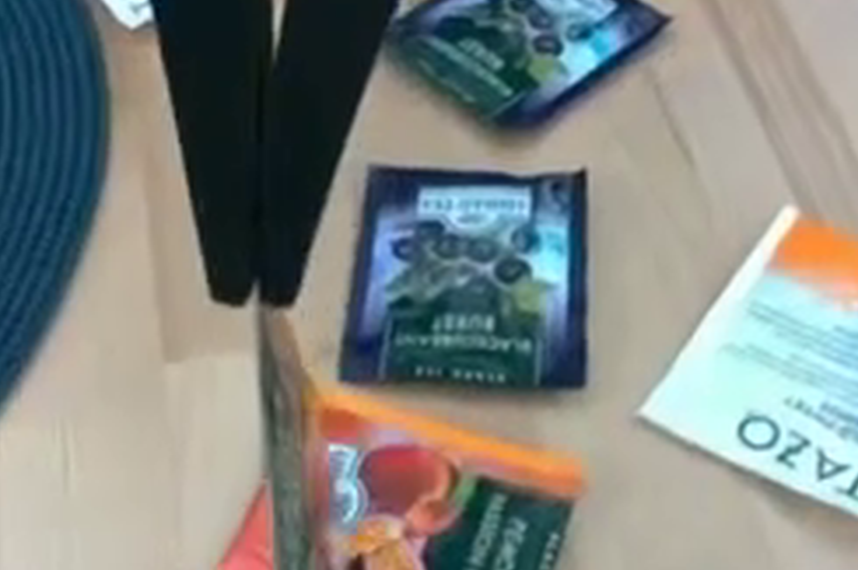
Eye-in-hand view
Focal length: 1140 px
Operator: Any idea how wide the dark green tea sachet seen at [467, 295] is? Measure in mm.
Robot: 64 millimetres.
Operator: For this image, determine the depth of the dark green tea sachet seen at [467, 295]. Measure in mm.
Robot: 310 millimetres.
